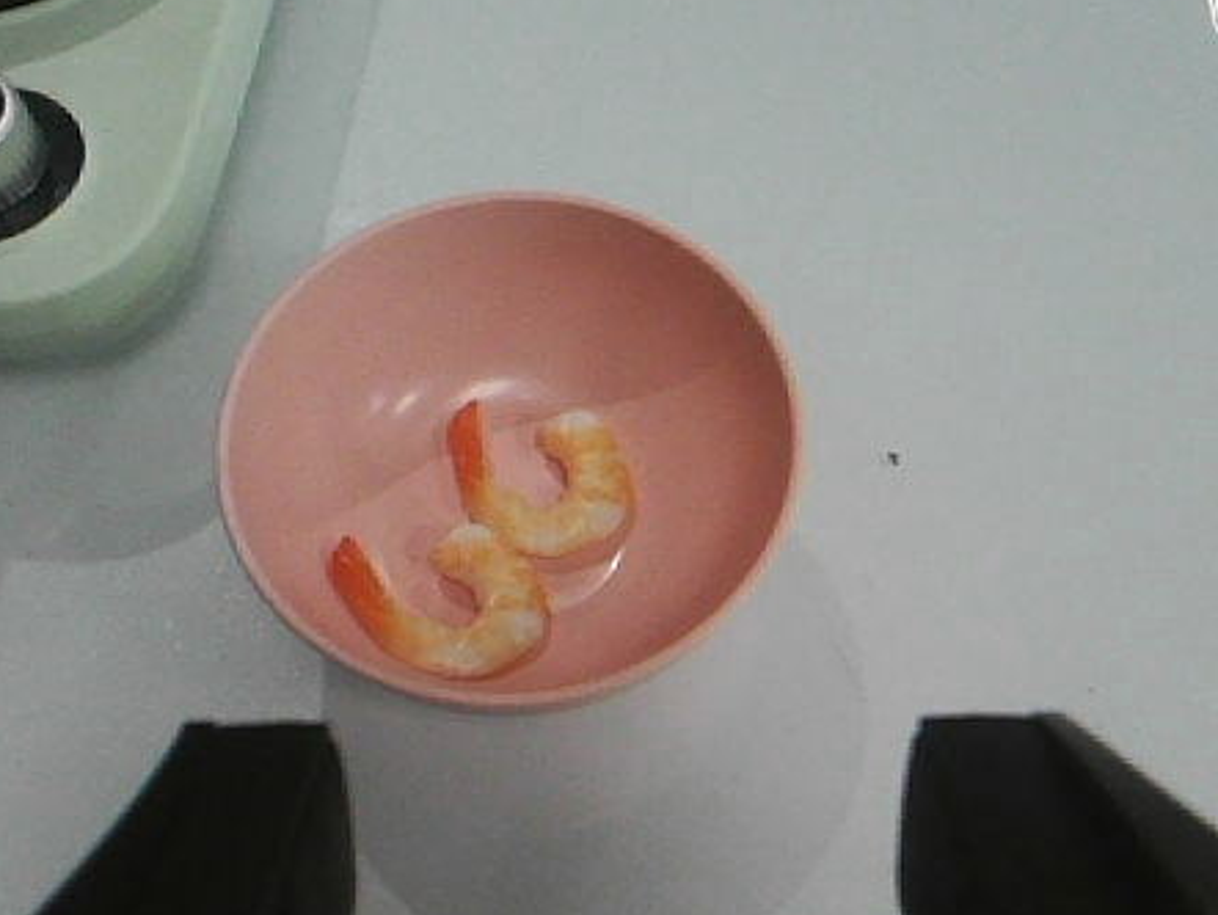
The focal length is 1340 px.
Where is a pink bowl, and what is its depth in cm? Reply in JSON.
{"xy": [527, 304], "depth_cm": 35.6}
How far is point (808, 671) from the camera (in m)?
0.342
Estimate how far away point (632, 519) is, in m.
0.349
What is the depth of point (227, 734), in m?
0.105
